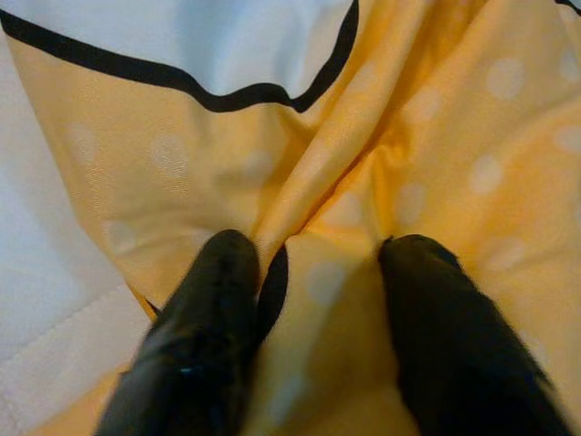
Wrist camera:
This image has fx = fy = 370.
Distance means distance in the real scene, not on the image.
point-to-point distance the spot at (312,58)–the spot at (9,246): 4.4 inches
measured depth of the spot at (9,246): 4.6 inches
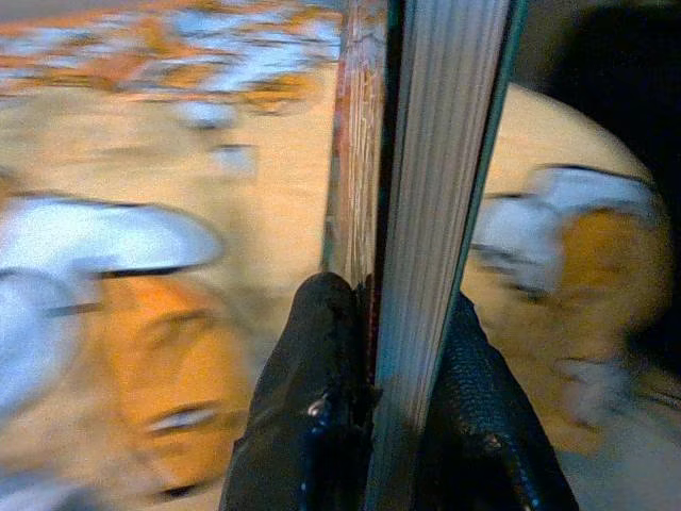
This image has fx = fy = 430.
point-to-point distance the spot at (286,263)–the spot at (54,264): 6.7 inches
measured depth of the spot at (368,371): 2.6 inches
